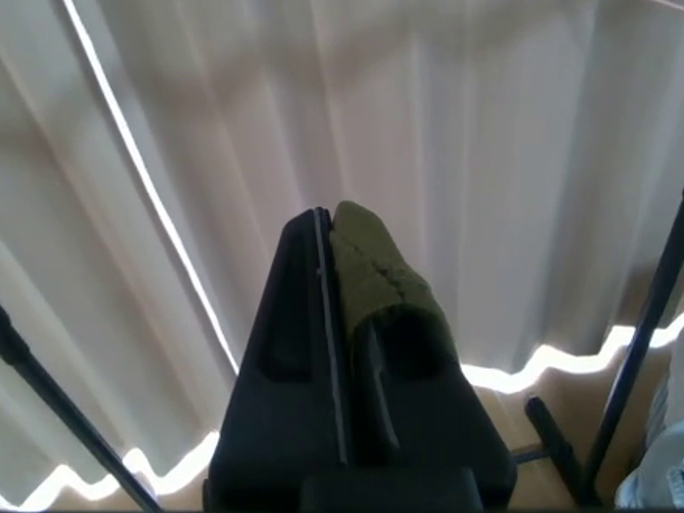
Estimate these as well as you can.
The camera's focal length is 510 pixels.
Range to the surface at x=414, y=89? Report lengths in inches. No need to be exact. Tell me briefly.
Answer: The depth of the surface at x=414, y=89 is 25 in.
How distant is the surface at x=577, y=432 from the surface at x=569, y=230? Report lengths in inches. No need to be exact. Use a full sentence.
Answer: A straight line from the surface at x=569, y=230 to the surface at x=577, y=432 would be 18 in long.
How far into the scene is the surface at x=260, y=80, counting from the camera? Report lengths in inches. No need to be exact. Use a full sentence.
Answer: The surface at x=260, y=80 lies at roughly 23 in from the camera.
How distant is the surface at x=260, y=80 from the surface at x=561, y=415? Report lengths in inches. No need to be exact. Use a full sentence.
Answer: Taking depth into account, the surface at x=561, y=415 and the surface at x=260, y=80 are 37 in apart.
